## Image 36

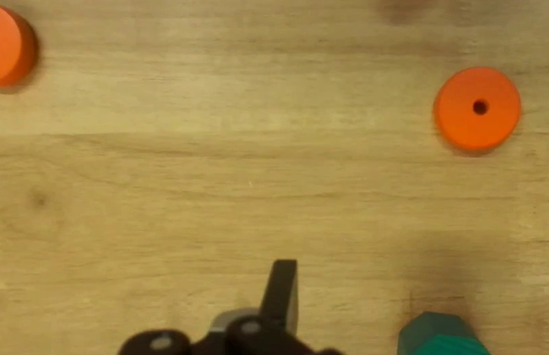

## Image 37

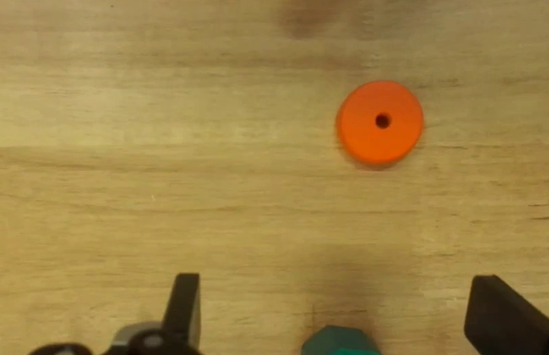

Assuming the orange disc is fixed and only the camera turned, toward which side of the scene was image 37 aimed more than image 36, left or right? Right
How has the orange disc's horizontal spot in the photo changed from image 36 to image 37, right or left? Left
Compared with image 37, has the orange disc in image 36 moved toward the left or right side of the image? Right
